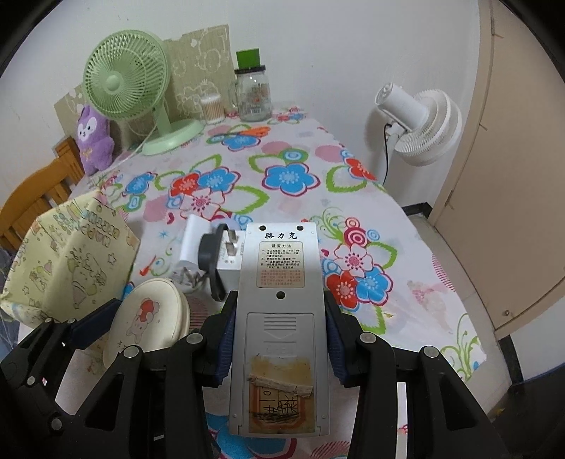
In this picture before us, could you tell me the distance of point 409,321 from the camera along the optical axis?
0.16 meters

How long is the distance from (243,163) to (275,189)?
3.72 inches

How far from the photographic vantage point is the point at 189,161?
366 mm

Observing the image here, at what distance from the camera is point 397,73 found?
1.649 ft

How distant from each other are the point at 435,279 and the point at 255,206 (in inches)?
9.04

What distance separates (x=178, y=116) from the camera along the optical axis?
509 millimetres

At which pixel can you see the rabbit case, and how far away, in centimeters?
(148, 317), 10.9 centimeters

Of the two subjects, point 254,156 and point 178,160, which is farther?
point 178,160

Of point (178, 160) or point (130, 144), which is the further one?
point (130, 144)

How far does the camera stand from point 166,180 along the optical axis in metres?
0.34

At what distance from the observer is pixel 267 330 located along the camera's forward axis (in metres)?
0.09

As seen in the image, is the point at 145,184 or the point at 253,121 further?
the point at 253,121

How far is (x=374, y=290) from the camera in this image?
18.6cm

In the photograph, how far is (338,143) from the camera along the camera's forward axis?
0.36 m

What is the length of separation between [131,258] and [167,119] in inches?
15.54

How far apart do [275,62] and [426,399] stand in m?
0.69

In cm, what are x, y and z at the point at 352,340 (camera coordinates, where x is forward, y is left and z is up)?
(7.7, -2.9, -3.9)

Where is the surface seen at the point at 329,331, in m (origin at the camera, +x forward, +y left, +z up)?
(0.091, -0.022, -0.040)
